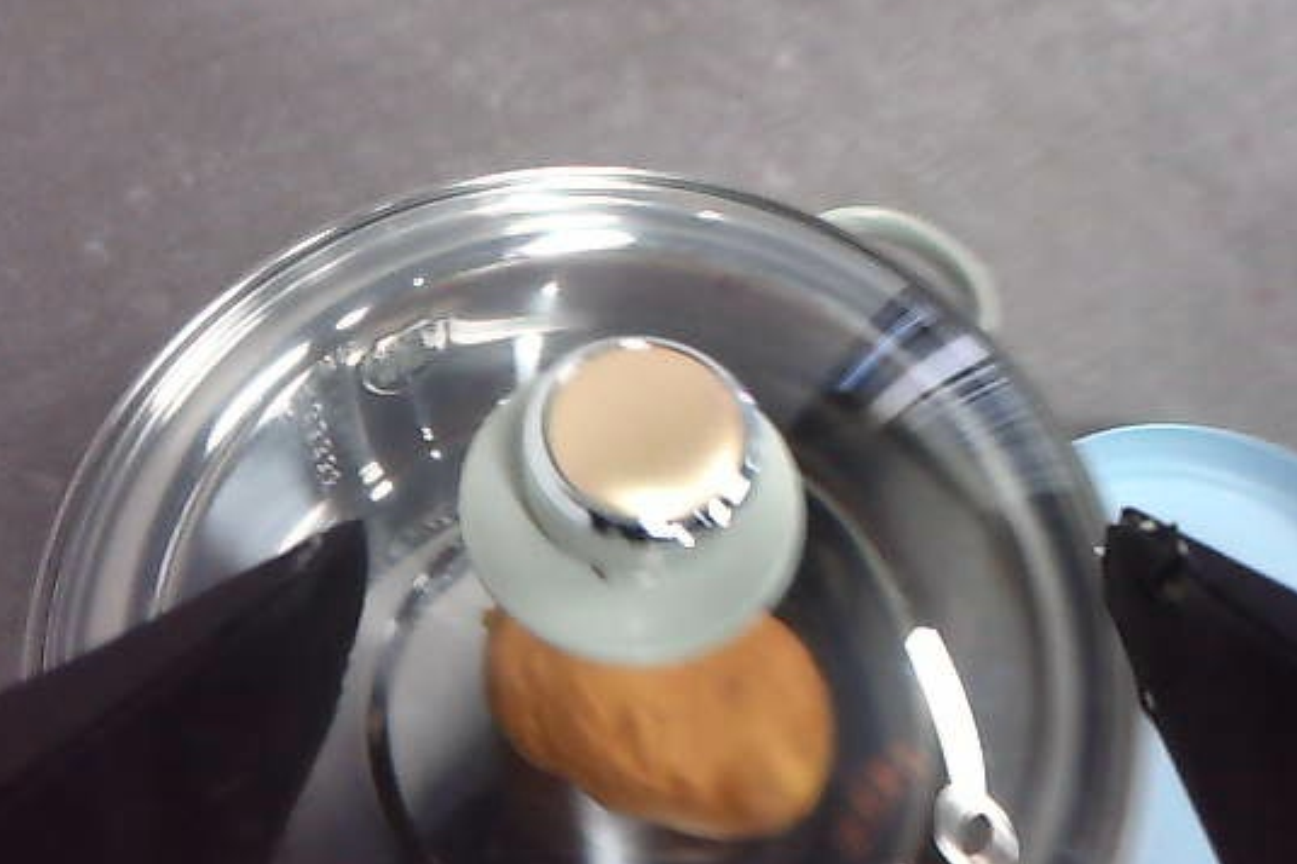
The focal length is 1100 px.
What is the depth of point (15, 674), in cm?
35.3
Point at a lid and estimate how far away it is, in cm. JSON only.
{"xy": [313, 400], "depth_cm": 28.4}
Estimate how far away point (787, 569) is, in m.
0.229
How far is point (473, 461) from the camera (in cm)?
23.5
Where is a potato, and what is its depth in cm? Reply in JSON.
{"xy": [664, 727], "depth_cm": 26.5}
